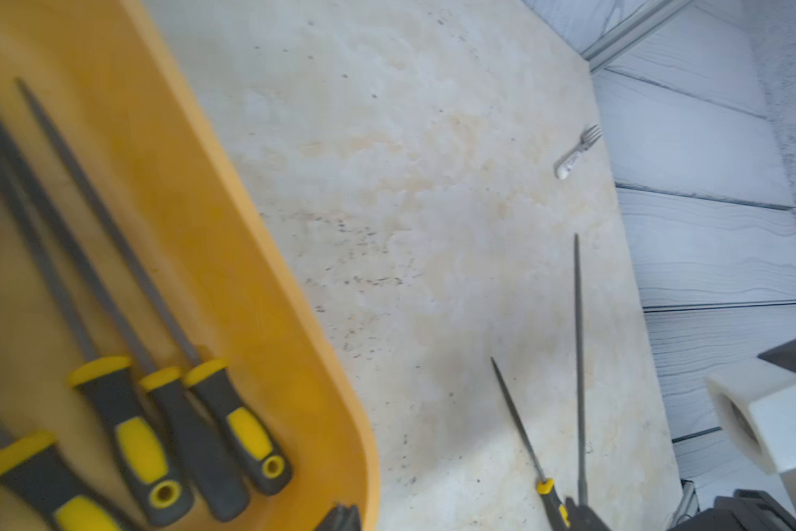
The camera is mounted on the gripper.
How close are the fingertips to the handle at (260, 456), distance-wise?
[A] 9.6 cm
[B] 20.4 cm
-> A
